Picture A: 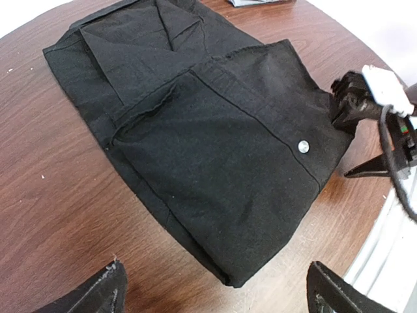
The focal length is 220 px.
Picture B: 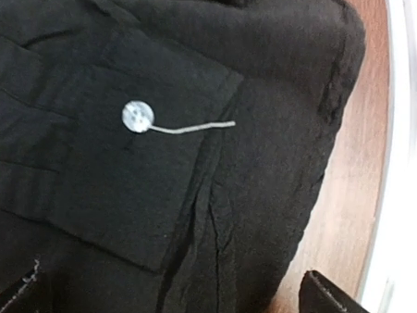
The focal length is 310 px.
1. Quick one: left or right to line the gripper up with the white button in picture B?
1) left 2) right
1) left
